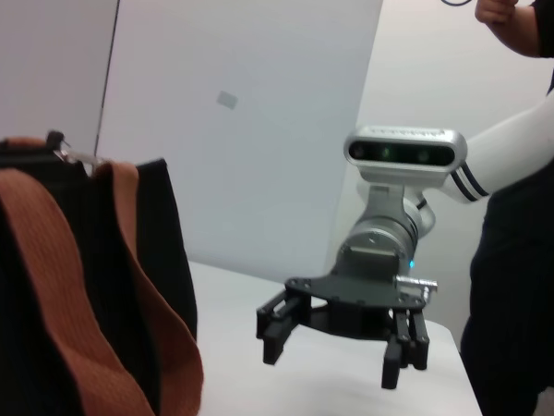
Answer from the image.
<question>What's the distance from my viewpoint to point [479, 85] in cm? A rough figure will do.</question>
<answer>approx. 188 cm</answer>
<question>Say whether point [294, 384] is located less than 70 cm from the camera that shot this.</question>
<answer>yes</answer>
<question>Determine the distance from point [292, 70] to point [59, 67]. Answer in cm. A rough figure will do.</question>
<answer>approx. 33 cm</answer>
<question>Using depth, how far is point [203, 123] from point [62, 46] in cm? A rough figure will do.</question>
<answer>approx. 23 cm</answer>
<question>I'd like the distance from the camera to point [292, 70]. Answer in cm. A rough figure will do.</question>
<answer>approx. 85 cm</answer>
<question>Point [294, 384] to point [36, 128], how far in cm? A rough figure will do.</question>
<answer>approx. 47 cm</answer>
